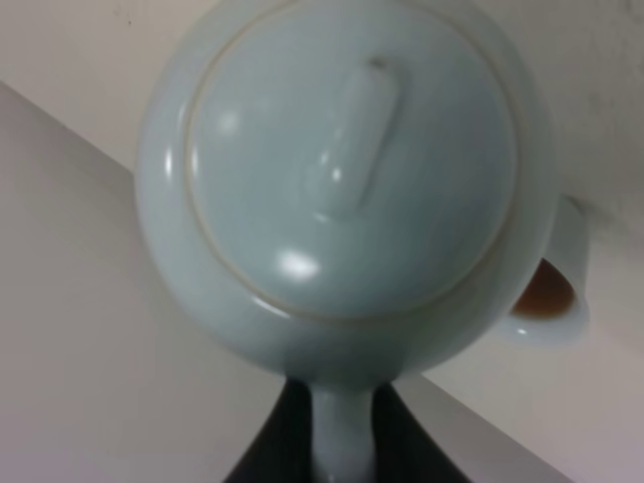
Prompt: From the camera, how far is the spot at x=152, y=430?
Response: 15.6 inches

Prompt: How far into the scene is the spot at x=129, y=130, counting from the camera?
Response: 15.7 inches

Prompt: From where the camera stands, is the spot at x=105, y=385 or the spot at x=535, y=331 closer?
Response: The spot at x=535, y=331

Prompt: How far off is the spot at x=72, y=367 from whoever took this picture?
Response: 16.0 inches

